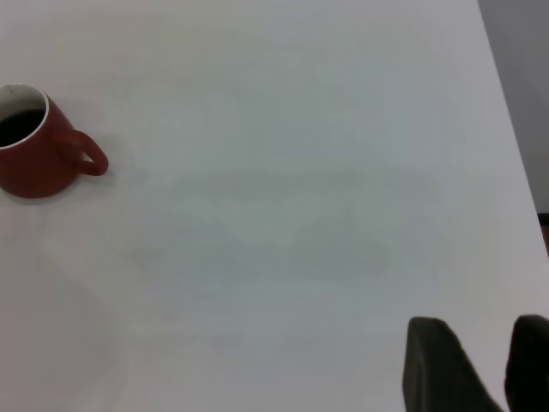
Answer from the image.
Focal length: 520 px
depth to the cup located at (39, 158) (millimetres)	487
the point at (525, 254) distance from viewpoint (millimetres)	510
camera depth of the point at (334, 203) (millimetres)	534
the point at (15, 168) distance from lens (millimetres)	482
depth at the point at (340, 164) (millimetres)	557
